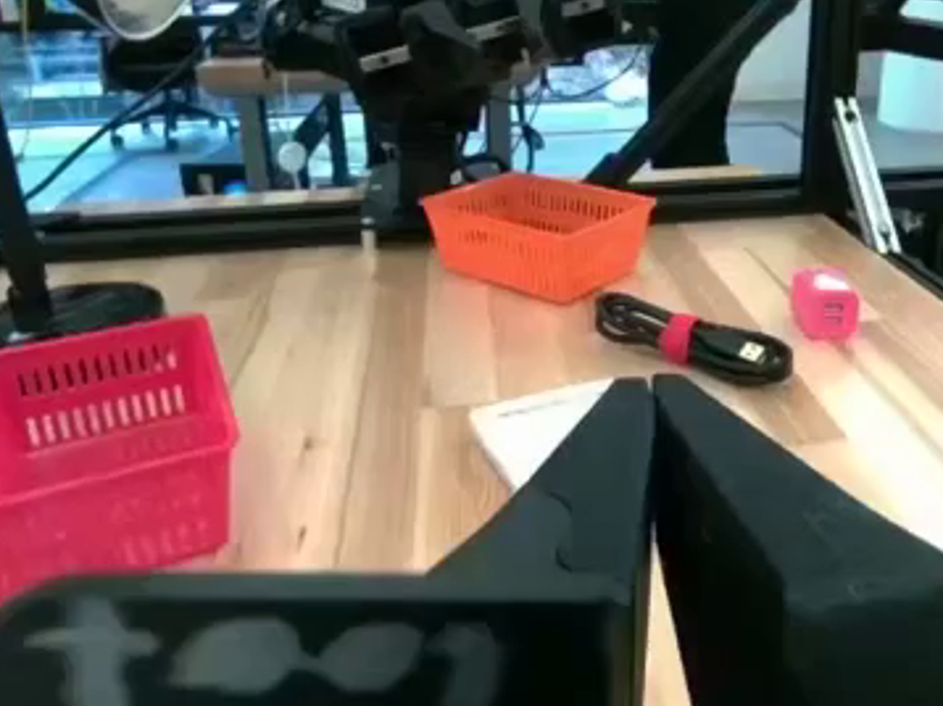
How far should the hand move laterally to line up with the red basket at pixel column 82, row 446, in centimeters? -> left 26.9cm
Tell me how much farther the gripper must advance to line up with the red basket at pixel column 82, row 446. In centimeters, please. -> 28.5cm
